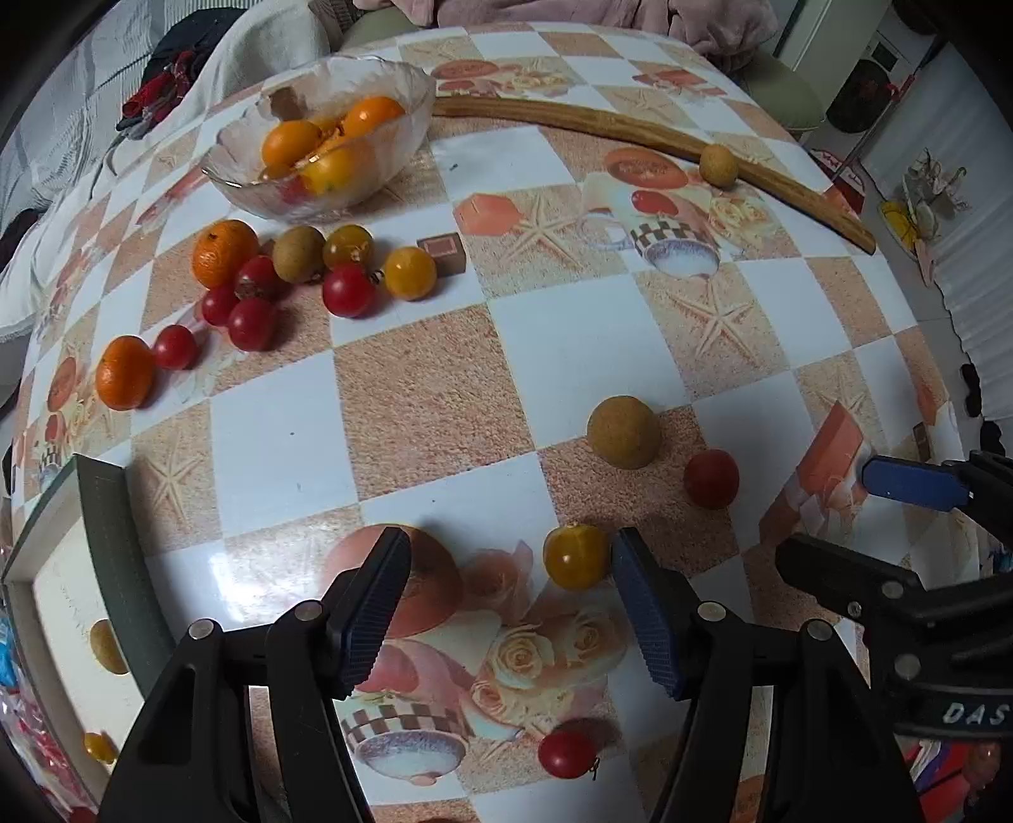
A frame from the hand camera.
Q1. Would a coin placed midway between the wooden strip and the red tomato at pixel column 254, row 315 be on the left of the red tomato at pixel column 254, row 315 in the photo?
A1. no

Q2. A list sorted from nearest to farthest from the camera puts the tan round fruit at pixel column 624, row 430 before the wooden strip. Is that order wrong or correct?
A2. correct

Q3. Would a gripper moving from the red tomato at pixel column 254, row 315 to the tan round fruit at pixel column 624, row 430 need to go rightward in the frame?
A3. yes

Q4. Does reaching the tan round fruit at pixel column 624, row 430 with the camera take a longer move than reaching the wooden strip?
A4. no

